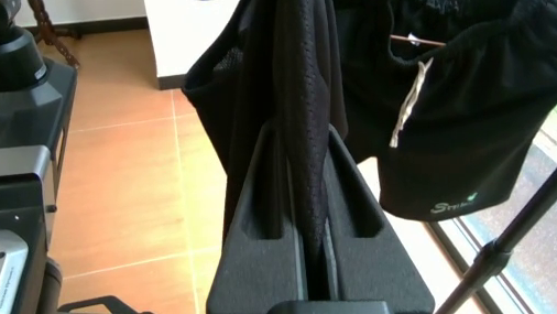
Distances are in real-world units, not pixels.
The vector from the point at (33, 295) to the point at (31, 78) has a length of 32.1 centimeters.
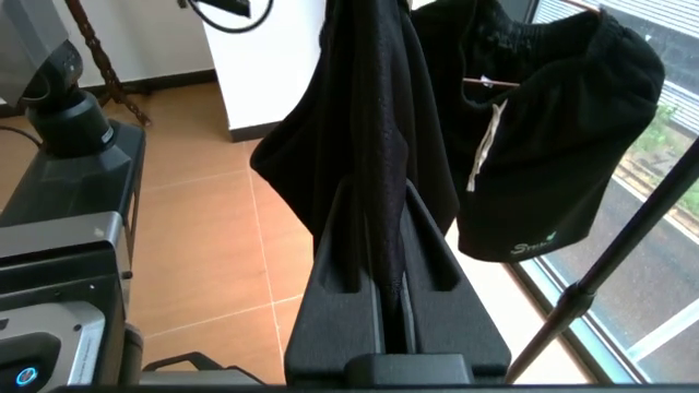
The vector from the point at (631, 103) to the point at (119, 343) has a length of 70.0 centimeters.
